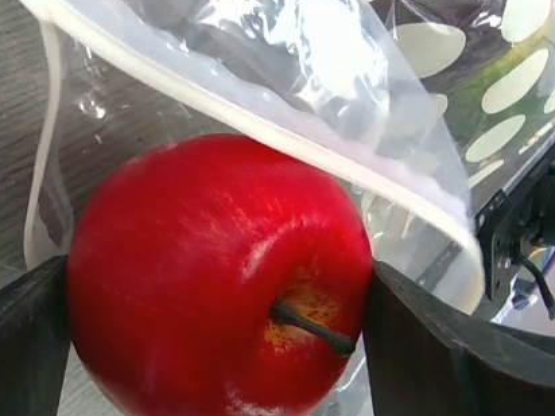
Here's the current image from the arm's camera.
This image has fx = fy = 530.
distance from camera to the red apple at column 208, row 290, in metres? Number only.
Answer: 0.101
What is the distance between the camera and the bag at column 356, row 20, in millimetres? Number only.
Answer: 153
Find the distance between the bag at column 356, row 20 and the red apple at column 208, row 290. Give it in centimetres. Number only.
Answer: 9.3
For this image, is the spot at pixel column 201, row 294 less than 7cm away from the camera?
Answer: no
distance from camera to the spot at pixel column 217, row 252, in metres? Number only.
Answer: 0.102
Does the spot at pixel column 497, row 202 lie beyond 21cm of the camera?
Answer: yes
